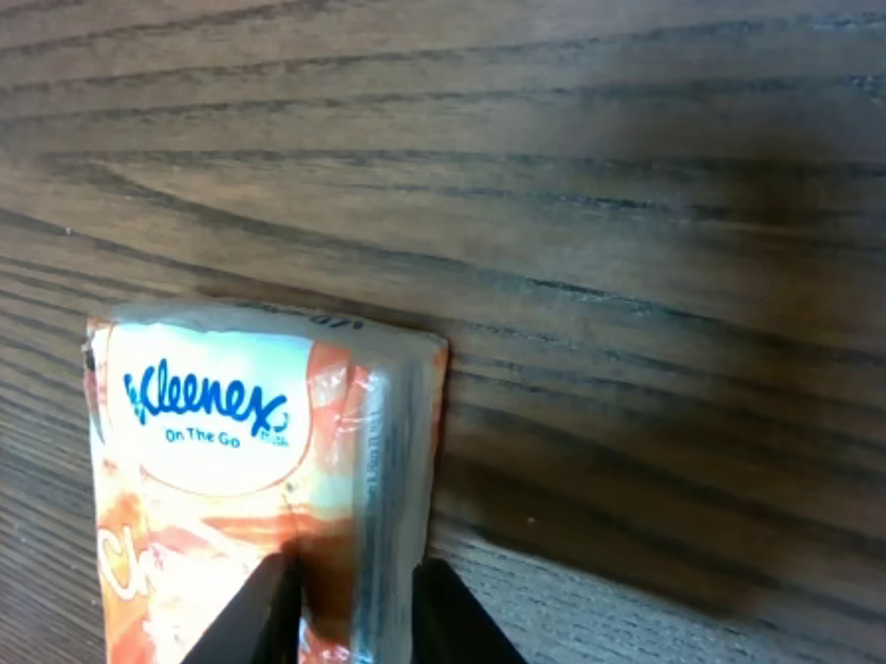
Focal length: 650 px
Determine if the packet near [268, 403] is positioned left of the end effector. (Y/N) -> Y.
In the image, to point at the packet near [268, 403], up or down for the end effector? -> Up.
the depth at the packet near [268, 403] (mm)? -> About 88 mm.
